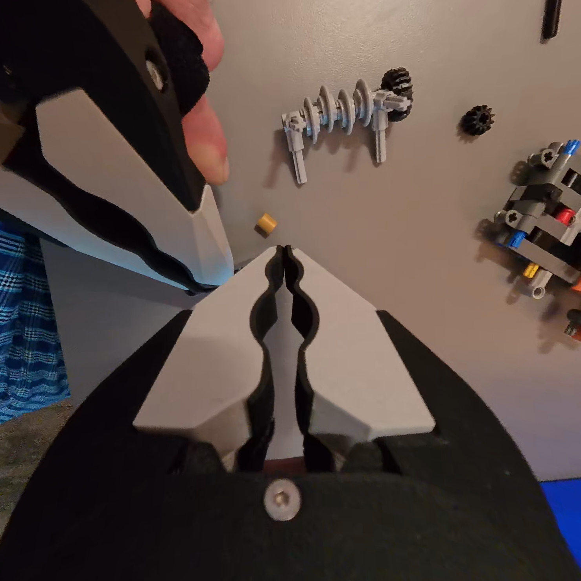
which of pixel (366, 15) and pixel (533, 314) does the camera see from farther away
Pixel (533, 314)

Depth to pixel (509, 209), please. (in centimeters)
17.1 centimetres

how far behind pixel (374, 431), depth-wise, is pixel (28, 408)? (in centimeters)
22.9 centimetres

